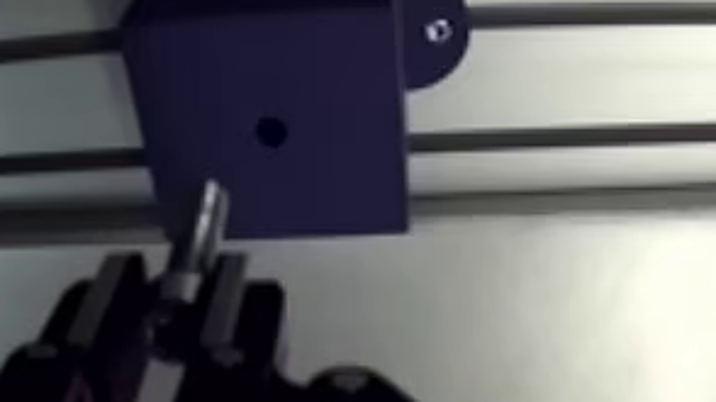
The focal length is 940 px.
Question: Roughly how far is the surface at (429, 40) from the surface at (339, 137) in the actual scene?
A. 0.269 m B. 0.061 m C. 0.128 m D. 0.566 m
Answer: B.

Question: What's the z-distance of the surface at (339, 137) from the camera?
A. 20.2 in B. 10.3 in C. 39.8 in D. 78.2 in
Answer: B.

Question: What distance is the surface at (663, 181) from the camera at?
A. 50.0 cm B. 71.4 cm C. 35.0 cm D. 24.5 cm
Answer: C.

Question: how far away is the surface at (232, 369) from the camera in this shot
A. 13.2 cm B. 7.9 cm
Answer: A.

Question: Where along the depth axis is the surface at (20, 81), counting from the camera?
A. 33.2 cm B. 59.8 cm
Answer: A.

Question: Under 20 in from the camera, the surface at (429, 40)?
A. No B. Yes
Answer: B.

